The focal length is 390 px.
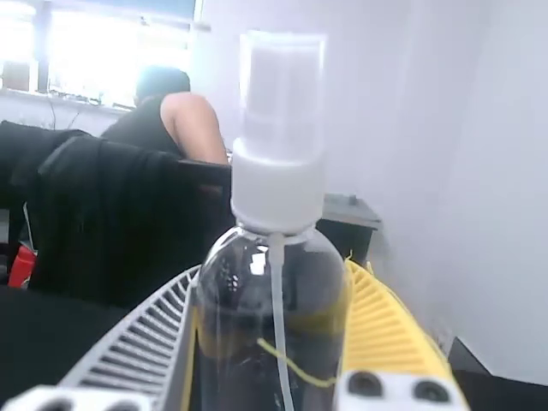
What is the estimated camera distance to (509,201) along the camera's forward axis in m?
1.202

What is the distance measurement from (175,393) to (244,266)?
1.29 inches

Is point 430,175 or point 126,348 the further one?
point 430,175

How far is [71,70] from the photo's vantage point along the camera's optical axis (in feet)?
6.426

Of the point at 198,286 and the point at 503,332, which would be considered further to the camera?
the point at 503,332

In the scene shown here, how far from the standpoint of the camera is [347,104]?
5.968ft

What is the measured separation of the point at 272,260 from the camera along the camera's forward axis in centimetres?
9.9

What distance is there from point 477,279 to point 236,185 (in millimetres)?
1450

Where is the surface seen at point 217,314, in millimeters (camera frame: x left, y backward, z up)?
(12, -102, -30)

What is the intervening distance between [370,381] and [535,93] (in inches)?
53.59

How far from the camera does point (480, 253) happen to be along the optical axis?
1.320 m

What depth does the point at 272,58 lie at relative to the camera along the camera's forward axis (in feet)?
0.268

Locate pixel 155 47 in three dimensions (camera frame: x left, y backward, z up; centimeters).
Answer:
(53.6, -192.7, 75.4)

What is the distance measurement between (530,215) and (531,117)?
291 millimetres

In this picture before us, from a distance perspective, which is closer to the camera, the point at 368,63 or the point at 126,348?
the point at 126,348

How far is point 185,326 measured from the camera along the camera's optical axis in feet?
0.329

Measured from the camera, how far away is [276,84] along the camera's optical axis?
0.084 metres

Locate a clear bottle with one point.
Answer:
(257, 334)
